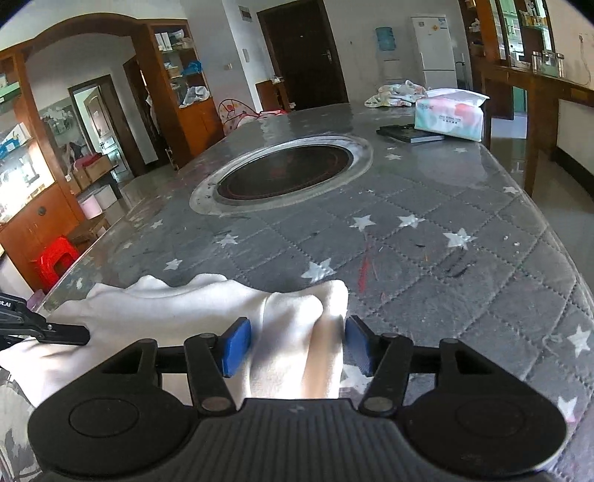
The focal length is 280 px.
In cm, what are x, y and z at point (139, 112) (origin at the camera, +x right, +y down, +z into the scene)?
(-263.1, -240.9, 359.8)

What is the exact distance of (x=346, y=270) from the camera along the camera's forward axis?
218 mm

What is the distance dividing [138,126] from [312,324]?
5058 millimetres

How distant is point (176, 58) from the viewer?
277.0cm

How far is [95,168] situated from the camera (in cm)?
303.1

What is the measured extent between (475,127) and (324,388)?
0.45 m

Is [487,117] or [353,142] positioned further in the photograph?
[487,117]

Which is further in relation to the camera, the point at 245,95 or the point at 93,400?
the point at 245,95

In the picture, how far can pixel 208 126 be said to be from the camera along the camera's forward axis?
10.910 feet

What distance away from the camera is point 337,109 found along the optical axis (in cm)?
77.8

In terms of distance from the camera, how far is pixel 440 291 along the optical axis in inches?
6.90

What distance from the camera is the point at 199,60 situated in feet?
9.78

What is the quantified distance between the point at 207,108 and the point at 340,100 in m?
2.07

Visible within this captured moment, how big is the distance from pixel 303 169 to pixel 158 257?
0.838 ft

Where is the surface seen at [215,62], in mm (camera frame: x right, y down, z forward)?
(-1111, -2670, 2976)

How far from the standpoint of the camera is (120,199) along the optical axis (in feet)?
11.21

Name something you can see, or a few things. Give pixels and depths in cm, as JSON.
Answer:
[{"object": "cloth", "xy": [178, 315], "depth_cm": 17.7}, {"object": "table", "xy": [426, 230], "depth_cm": 23.0}]

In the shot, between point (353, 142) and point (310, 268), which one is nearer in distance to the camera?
point (310, 268)
